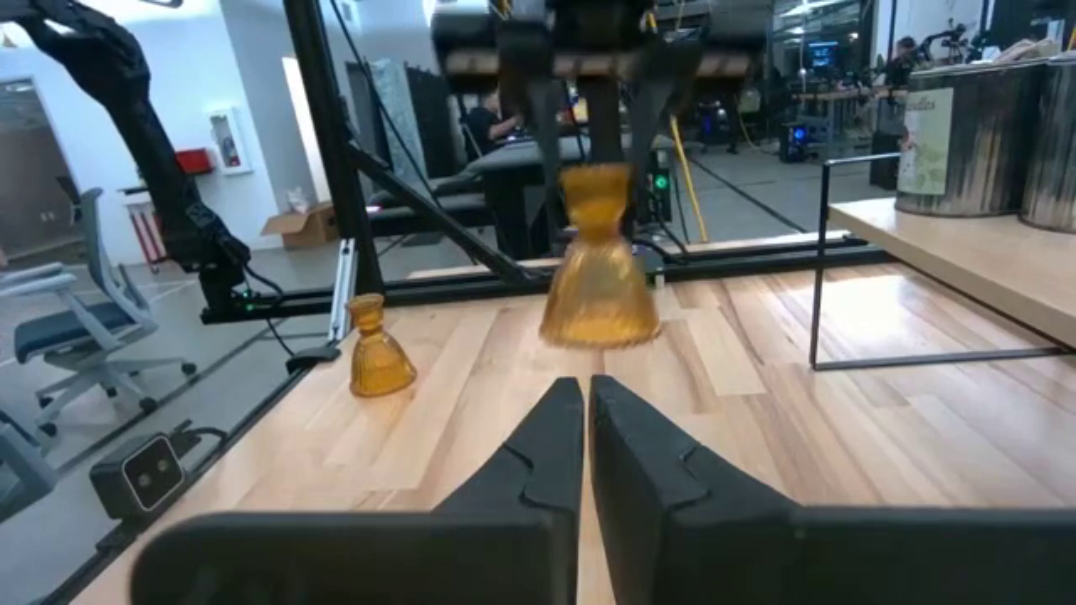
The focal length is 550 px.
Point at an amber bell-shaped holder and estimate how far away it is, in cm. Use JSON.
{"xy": [599, 305], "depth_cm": 28.0}
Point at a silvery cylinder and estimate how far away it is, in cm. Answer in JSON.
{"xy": [972, 101], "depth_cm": 32.8}
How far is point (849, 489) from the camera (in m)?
0.339
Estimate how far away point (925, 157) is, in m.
0.356
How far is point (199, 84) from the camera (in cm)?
478.2
